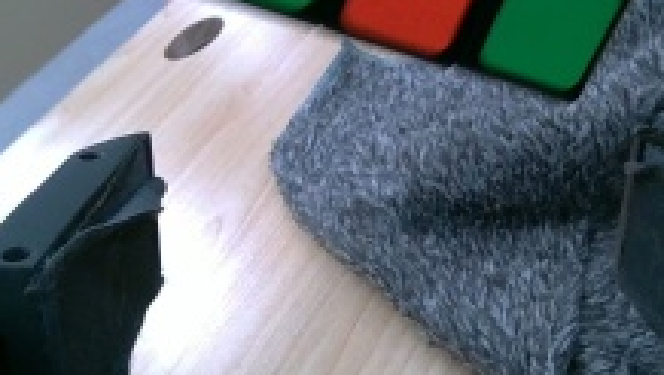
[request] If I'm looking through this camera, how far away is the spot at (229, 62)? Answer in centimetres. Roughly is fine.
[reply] Close to 42 centimetres.
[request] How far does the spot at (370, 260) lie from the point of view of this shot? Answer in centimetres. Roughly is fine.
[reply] Estimated at 22 centimetres.
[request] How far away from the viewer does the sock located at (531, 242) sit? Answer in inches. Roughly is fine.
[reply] It's roughly 8 inches from the lens.
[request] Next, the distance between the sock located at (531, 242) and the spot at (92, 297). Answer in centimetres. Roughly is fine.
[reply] approx 16 centimetres
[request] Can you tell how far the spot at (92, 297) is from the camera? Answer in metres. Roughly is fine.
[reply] Its depth is about 0.08 metres.
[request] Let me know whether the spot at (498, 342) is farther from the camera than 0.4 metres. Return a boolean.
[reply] False
